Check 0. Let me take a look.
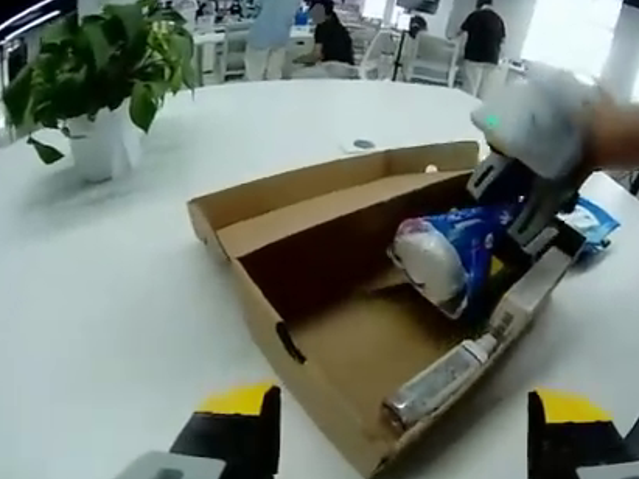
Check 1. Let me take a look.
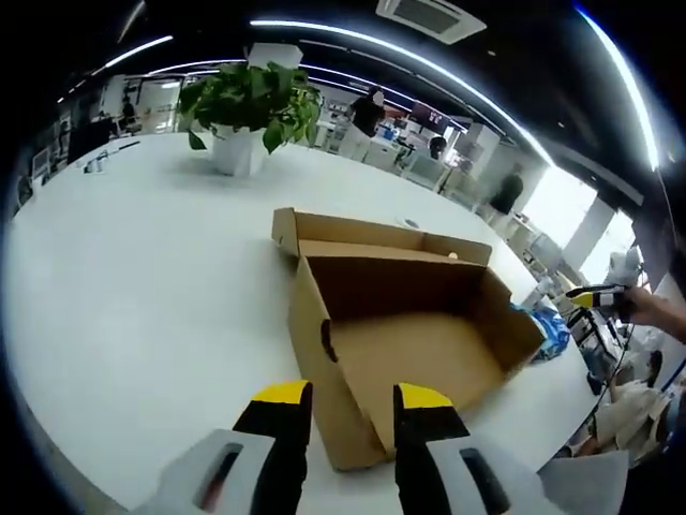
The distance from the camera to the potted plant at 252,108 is 12.3 inches.
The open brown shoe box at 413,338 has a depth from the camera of 10.5 inches.
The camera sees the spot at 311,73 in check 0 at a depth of 104.0 inches.
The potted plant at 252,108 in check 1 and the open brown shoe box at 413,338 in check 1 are 19.2 inches apart.
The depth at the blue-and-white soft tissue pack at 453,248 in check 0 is 9.4 inches.
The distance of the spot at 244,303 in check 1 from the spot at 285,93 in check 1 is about 16.6 inches.
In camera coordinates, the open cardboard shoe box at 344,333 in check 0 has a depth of 10.7 inches.
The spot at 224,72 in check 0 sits 99.2 inches from the camera.
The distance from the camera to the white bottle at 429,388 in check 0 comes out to 7.8 inches.
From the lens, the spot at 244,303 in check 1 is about 8.8 inches away.
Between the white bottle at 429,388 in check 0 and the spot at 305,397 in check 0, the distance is 3.3 inches.
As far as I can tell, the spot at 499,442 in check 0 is 7.3 inches from the camera.
